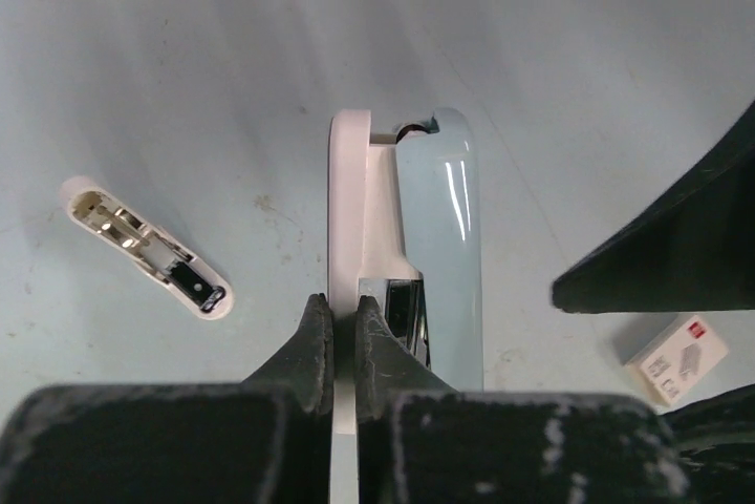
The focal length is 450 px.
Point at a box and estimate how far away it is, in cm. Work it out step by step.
Location: (673, 362)
Edges: (644, 388), (712, 329)
Size in the image = sqrt((712 - 644)^2 + (388 - 329)^2) = 90 px
Real size ≈ 5.7 cm
Depth = focal length * real size / size in the image = 450 * 5.7 / 90 = 28.5 cm
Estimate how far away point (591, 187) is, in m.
0.310
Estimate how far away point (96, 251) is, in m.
0.287
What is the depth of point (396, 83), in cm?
31.7
